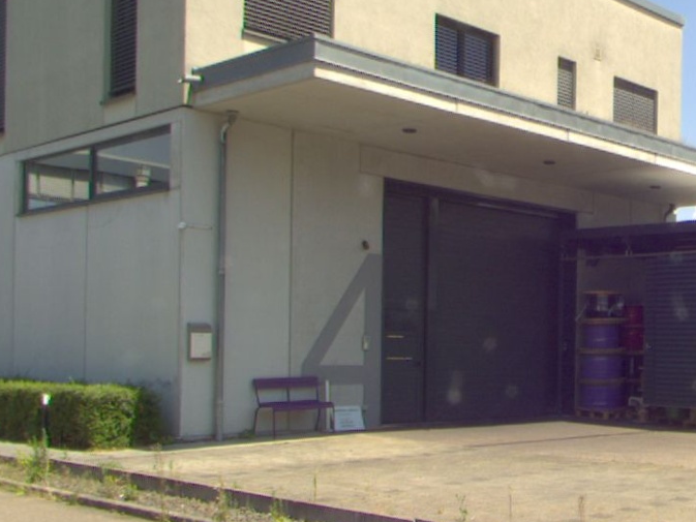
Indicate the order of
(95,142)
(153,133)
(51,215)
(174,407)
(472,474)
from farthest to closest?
(51,215) → (95,142) → (153,133) → (174,407) → (472,474)

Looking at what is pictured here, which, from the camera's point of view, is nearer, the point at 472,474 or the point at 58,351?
the point at 472,474

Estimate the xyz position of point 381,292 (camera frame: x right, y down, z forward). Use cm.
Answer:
(60, 50, 1782)

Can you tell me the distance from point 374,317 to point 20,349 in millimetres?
6770

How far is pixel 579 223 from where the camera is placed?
21.1 meters

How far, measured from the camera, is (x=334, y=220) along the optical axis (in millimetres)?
17364

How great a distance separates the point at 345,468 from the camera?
1220 centimetres

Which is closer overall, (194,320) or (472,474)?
(472,474)

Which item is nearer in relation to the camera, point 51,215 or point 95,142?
point 95,142

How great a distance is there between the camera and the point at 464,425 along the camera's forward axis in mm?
18269

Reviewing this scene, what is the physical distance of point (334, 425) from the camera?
1709 cm

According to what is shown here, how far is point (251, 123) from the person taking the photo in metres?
16.5

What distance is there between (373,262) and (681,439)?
5.98m

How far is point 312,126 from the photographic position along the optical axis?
1673cm

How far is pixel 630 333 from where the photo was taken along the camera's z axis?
20.9 meters

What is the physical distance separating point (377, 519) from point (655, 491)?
2.99 metres

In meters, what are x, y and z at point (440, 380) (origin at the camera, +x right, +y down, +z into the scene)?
(1.73, 2.16, 19.12)

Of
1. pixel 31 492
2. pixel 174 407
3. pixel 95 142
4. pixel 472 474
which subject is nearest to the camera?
pixel 472 474

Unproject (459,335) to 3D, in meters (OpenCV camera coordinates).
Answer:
(2.13, 1.35, 19.41)

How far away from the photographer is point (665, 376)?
714 inches

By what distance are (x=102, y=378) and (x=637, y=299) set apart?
11274 mm

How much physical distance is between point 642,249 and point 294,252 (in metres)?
8.29

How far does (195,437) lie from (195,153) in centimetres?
400
